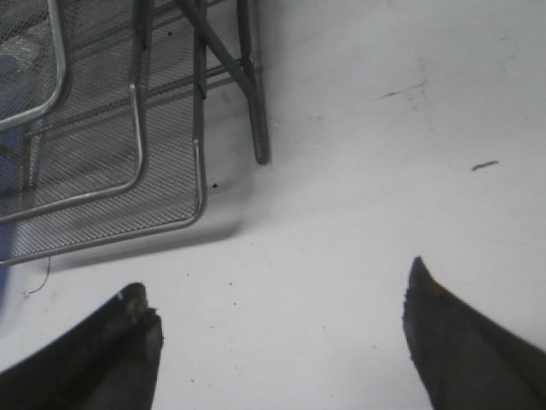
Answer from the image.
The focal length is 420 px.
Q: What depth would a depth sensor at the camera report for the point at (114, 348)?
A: about 89 millimetres
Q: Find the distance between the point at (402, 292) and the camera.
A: about 261 millimetres
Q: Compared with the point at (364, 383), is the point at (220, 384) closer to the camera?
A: nope
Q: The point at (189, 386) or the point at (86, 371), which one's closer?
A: the point at (86, 371)
